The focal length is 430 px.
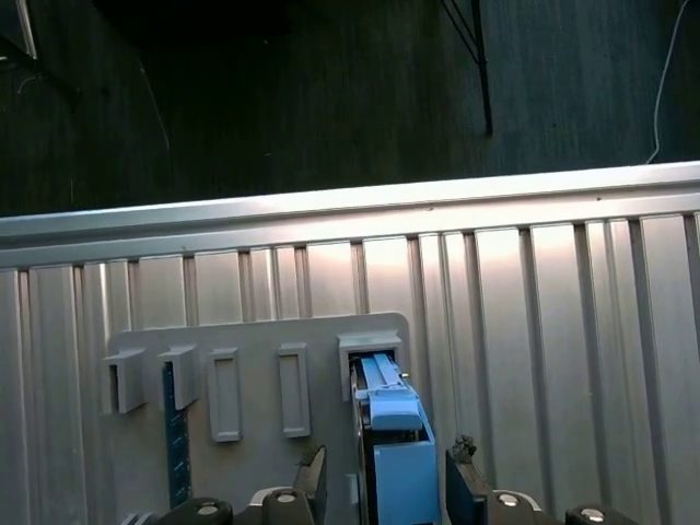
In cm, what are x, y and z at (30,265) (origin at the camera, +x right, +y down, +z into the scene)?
(-22.6, -0.2, 30.2)

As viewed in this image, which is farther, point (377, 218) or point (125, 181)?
point (125, 181)

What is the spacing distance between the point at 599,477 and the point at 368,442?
0.244 meters

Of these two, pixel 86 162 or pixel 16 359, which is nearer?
pixel 16 359

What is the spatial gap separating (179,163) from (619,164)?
1159mm

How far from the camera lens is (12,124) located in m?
1.157

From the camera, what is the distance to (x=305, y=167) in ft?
3.700

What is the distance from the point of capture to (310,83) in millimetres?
1140

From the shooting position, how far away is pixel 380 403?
0.490 ft

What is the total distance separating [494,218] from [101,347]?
29.1 cm

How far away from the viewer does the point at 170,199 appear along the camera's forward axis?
3.711 feet

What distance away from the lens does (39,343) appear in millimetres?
299

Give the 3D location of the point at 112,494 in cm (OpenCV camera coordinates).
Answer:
(-16.5, 15.7, 29.6)

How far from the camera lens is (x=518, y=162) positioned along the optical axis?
1.128 meters

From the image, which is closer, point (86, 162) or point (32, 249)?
point (32, 249)

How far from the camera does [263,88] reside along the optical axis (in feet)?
3.742

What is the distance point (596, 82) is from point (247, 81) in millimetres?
931

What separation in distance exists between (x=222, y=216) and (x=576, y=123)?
1.136 meters

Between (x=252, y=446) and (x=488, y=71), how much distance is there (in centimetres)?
115.3

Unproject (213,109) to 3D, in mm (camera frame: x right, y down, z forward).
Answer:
(-361, -417, 1140)

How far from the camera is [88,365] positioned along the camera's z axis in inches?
11.79
